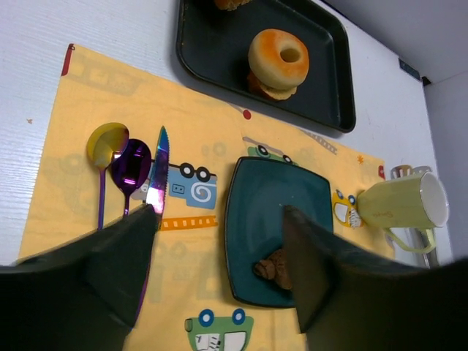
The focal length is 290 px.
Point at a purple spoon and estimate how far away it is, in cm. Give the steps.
Pixel: (130, 168)
Edge pixels: (110, 166), (142, 183)
Apparent size = sqrt((142 - 110)^2 + (183 - 166)^2) = 36 px
Physical size: about 3.5 cm
Distance = focal length * physical size / apparent size = 290 * 3.5 / 36 = 28.2 cm
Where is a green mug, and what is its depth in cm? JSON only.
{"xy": [412, 201], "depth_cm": 40.8}
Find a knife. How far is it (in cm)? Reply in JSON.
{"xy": [158, 177], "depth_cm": 31.5}
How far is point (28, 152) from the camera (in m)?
0.257
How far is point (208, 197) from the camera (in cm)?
34.4
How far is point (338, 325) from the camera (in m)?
0.073
